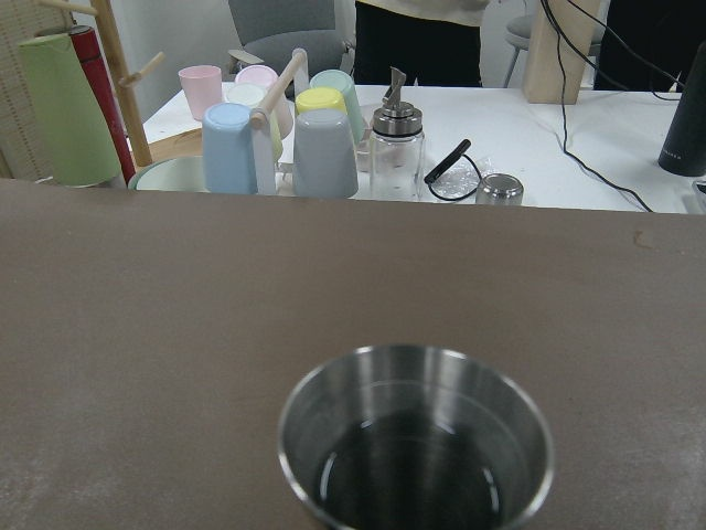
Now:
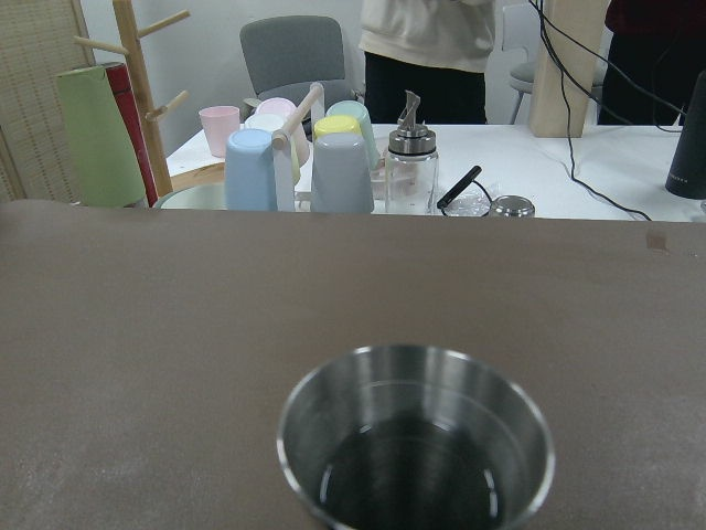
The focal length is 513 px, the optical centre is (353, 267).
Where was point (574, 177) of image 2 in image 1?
[566, 149]
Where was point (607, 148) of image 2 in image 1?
[601, 117]
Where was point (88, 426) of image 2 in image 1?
[60, 441]
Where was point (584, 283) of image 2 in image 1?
[568, 282]
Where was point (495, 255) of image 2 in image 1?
[480, 249]
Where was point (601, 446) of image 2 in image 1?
[575, 467]
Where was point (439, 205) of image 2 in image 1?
[426, 181]
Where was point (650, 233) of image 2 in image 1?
[637, 227]
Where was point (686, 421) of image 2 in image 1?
[660, 439]
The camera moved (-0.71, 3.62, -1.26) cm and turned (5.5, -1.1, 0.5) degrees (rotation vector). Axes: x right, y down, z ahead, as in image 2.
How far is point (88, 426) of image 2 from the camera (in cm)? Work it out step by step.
Same point in image 1: (60, 441)
Lens distortion: small
Without the rotation = (60, 441) rotated by (-5.5, 1.1, -0.5) degrees = (64, 498)
Disparity in y = 498 - 426 = 72 px
Pixels from centre = 498 - 267 = 231 px
Depth = (focal length × move down - pixels from centre × move ahead) / disparity = (513 × 3.62 - 231 × (-1.26)) / 72 = (1857.06 - (-291.06)) / 72 = 2148.12 / 72 = 29.8 cm
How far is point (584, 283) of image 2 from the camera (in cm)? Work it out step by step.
Same point in image 1: (568, 282)
Lens distortion: small
Without the rotation = (568, 282) rotated by (-5.5, 1.1, -0.5) degrees = (582, 330)
Disparity in y = 330 - 283 = 47 px
Pixels from centre = 330 - 267 = 63 px
Depth = (focal length × move down - pixels from centre × move ahead) / disparity = (513 × 3.62 - 63 × (-1.26)) / 47 = (1857.06 - (-79.38)) / 47 = 1936.44 / 47 = 41.2 cm
